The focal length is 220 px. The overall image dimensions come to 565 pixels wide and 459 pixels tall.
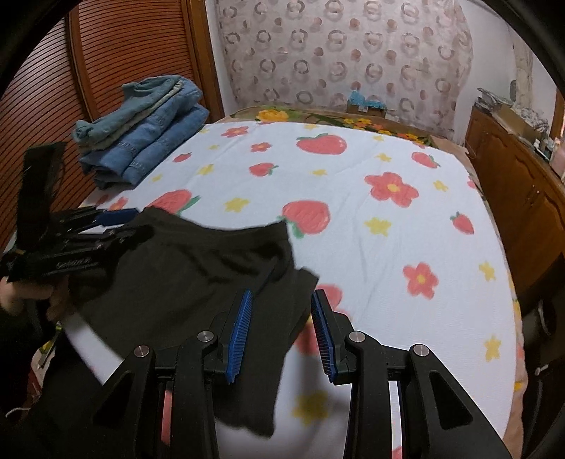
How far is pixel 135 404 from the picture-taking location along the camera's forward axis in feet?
0.137

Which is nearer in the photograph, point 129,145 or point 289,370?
point 289,370

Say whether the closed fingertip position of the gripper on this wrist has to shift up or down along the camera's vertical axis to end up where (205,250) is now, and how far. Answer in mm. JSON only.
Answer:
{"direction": "up", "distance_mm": 31}

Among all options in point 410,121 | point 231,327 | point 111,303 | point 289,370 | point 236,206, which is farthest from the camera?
point 410,121

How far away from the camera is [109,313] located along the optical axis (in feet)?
0.475

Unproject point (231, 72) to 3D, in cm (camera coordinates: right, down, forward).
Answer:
(-46.0, -167.2, 167.5)

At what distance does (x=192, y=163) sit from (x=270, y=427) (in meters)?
0.347

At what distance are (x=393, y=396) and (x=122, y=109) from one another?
494mm

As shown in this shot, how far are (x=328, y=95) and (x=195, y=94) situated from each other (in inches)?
66.93

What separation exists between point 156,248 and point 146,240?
17 millimetres

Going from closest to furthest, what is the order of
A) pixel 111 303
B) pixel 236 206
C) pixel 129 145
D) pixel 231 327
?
pixel 231 327 < pixel 111 303 < pixel 236 206 < pixel 129 145

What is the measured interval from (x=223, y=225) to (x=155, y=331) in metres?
0.120

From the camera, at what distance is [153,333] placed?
5.28 inches

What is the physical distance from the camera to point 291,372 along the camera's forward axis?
124mm

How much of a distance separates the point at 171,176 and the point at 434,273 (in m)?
0.354

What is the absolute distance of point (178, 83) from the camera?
1.045 ft

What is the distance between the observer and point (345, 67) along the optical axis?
1357 millimetres

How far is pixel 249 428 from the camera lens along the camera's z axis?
98 mm

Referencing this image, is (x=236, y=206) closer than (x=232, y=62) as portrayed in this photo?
Yes

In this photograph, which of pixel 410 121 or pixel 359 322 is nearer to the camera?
pixel 359 322

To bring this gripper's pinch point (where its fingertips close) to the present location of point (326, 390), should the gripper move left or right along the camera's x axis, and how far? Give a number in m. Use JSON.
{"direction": "right", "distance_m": 0.028}

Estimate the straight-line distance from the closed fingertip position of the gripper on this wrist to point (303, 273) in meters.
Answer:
0.040

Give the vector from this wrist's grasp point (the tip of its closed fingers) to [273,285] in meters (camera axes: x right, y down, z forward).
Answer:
(-0.005, -0.007, 0.024)

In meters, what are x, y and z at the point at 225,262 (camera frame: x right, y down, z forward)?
(-0.040, 0.014, 0.166)

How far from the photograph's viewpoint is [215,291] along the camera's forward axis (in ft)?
0.507

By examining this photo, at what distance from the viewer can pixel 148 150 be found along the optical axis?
30.7 cm

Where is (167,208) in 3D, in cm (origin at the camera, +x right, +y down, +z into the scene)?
(-13.5, -4.2, 24.5)
